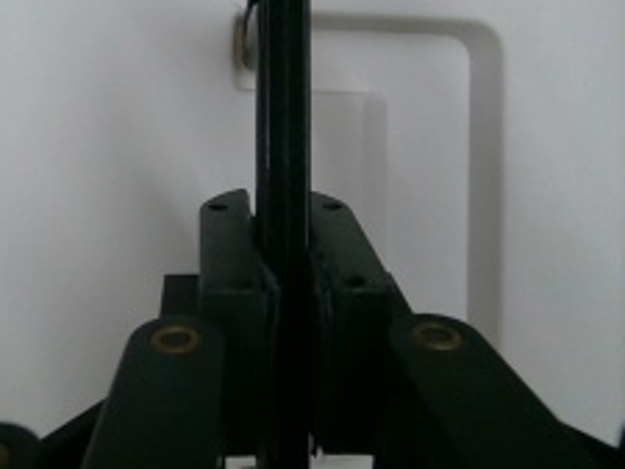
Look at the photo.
depth to the spot at (48, 145): 5.3 inches.
camera range to the spot at (226, 142): 5.9 inches.
further back: the spot at (340, 220) or the spot at (40, 206): The spot at (40, 206).
farther from lens, the spot at (181, 301) or the spot at (204, 165): The spot at (204, 165).
the spot at (48, 145) distance from the spot at (226, 142): 1.7 inches.
the spot at (204, 165) to the spot at (340, 220) straight line: 2.5 inches.
the spot at (184, 73) distance to camera: 5.6 inches.
dist the spot at (40, 206) to the spot at (181, 301): 2.7 inches.
